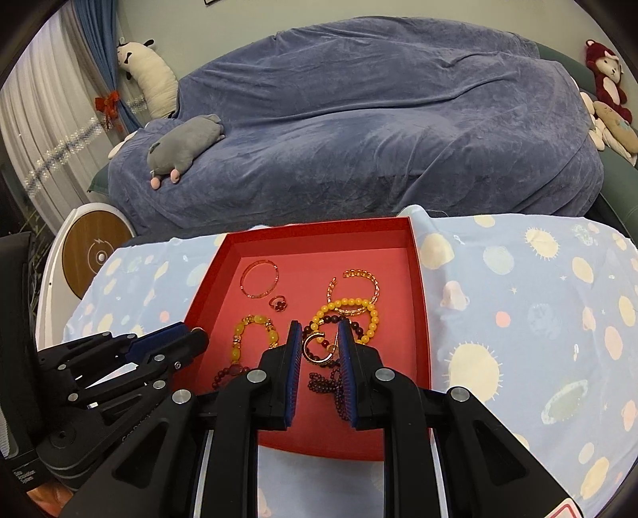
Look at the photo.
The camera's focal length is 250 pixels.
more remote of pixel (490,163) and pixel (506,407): pixel (490,163)
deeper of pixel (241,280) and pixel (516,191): pixel (516,191)
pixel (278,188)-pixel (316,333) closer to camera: pixel (316,333)
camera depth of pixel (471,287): 242 mm
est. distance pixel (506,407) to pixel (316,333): 207 mm
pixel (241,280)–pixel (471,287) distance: 287 mm
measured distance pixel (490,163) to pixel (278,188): 696 mm
